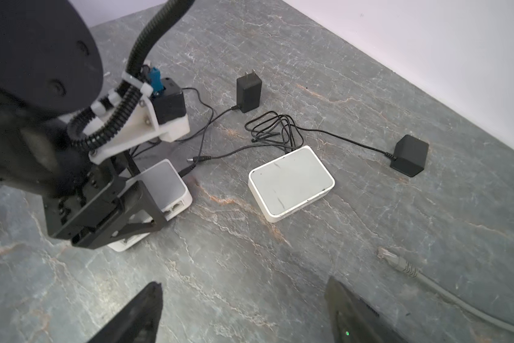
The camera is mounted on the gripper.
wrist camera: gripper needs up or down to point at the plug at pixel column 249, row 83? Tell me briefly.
Direction: up.
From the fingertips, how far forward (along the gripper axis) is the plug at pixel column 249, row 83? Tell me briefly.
Around 28.5 cm forward.
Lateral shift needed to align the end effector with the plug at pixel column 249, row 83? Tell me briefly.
1.3 cm right, more or less.
